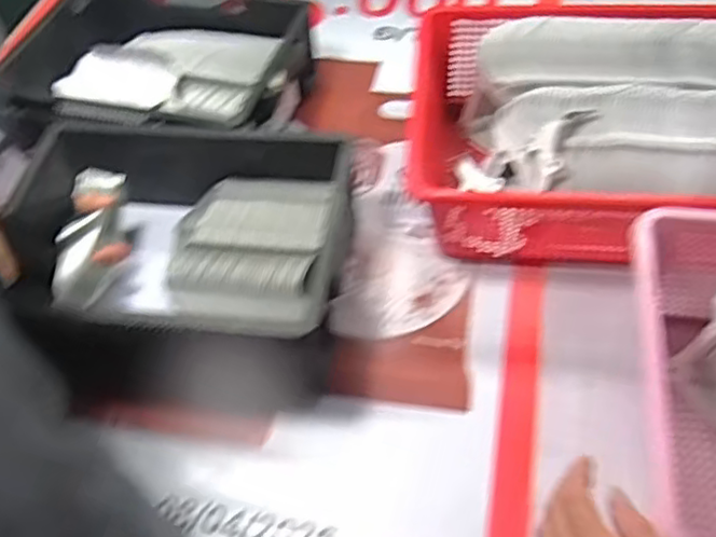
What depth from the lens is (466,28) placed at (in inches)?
33.95

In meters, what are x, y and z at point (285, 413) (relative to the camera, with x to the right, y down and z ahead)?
(-0.070, 0.140, 0.679)

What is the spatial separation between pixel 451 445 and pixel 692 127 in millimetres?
433

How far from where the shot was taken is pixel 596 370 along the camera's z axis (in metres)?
0.678

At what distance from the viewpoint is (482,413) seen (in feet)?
2.161

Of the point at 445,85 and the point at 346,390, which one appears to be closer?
the point at 346,390

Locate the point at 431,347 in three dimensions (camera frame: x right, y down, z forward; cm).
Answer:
(7.3, 7.9, 70.4)

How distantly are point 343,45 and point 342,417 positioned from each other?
1.890 feet

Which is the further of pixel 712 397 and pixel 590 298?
pixel 590 298

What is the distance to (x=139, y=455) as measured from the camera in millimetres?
634

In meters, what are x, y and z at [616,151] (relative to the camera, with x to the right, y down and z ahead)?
(0.276, -0.125, 0.766)

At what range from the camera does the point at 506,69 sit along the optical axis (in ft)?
2.694

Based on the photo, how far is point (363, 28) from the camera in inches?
41.12

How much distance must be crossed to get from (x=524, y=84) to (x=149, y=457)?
0.568 meters

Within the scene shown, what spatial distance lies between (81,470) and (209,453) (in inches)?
9.46

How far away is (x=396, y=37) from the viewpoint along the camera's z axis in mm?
1033

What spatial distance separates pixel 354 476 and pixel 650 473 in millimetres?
254

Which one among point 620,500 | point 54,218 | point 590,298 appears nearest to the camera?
point 620,500

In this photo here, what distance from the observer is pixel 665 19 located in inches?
31.90

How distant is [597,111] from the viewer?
78.3 cm

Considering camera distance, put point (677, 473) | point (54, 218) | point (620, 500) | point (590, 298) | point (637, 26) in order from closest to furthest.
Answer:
point (620, 500), point (677, 473), point (54, 218), point (590, 298), point (637, 26)

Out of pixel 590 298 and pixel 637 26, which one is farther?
pixel 637 26

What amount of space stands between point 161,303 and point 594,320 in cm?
44.5
